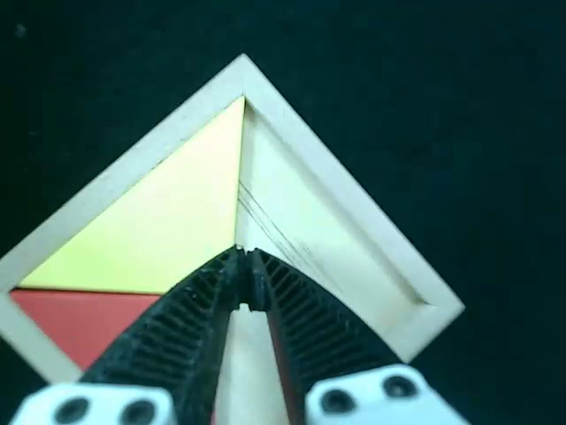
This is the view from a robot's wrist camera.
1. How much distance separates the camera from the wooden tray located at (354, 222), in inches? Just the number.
5.7
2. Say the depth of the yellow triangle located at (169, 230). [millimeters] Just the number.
137
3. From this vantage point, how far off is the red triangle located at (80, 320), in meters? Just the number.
0.135
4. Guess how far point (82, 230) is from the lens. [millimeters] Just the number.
134
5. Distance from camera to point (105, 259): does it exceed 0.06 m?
yes
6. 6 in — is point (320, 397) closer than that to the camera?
yes
